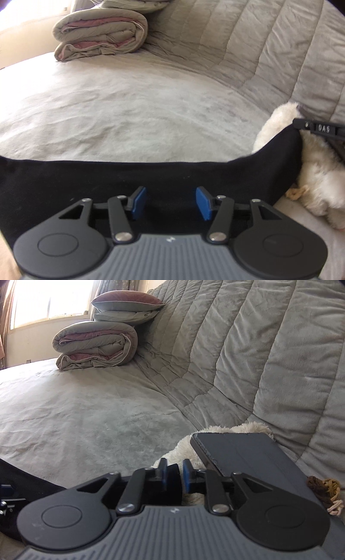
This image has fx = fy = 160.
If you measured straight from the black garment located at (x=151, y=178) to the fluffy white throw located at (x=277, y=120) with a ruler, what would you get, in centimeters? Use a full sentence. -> Measured point to point, the black garment located at (x=151, y=178) and the fluffy white throw located at (x=277, y=120) are 25.7 cm apart.
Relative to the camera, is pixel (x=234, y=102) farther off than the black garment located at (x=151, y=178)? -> Yes
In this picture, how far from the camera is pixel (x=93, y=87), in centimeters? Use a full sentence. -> The scene depth at pixel (x=93, y=87) is 34.8 cm.
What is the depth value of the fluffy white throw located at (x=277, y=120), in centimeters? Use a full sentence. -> The fluffy white throw located at (x=277, y=120) appears at a camera distance of 25.6 cm.
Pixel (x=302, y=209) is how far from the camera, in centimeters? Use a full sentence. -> The depth of pixel (x=302, y=209) is 18.2 cm.
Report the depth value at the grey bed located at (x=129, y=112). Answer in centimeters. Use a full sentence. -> The distance between the lens and the grey bed located at (x=129, y=112) is 28.9 cm.
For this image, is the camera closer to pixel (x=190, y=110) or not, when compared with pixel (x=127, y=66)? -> Yes
